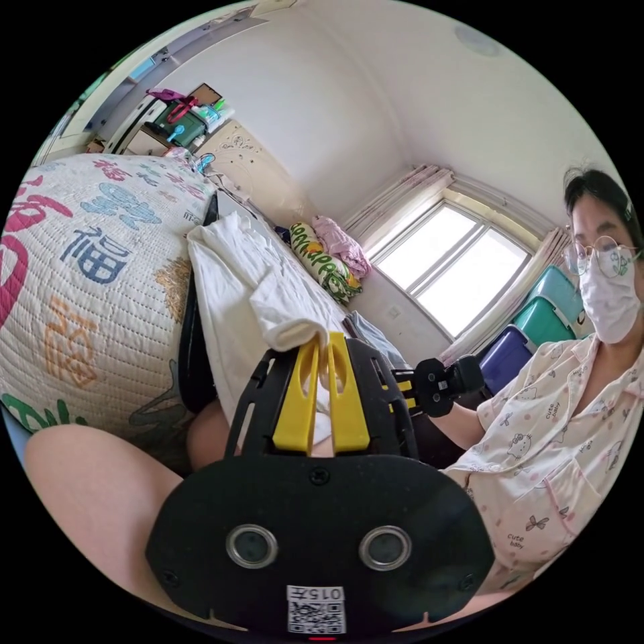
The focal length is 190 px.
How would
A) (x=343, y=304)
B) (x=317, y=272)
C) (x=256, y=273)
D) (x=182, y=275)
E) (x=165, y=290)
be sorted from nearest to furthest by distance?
(x=165, y=290), (x=182, y=275), (x=256, y=273), (x=317, y=272), (x=343, y=304)

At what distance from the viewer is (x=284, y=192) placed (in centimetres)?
208.0

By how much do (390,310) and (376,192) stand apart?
2077mm

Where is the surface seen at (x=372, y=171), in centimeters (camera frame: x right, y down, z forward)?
(79.7, -253.7, 234.3)

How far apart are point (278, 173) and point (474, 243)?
269.4 centimetres

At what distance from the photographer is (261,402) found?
7.4 cm

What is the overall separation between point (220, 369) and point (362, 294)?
2148mm

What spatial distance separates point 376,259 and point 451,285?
3.597ft

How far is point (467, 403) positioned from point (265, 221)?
2.652 metres

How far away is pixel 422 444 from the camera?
84.9 cm

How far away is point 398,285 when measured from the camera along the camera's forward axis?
2043 millimetres

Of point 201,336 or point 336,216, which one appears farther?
point 336,216

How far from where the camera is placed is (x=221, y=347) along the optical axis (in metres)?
0.189

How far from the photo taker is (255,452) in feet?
0.185

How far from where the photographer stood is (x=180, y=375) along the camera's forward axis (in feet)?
0.547

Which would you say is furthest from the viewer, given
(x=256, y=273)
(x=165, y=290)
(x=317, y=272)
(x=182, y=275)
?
(x=317, y=272)

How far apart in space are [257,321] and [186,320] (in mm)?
119

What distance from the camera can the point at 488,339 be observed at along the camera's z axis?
1.192 m

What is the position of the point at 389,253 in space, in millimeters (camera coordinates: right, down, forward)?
(956, -1098, 2499)

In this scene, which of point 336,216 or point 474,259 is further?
point 336,216

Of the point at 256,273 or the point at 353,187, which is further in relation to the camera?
the point at 353,187

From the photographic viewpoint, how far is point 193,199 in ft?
1.633

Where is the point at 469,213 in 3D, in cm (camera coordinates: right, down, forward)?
(219.7, -173.1, 198.5)
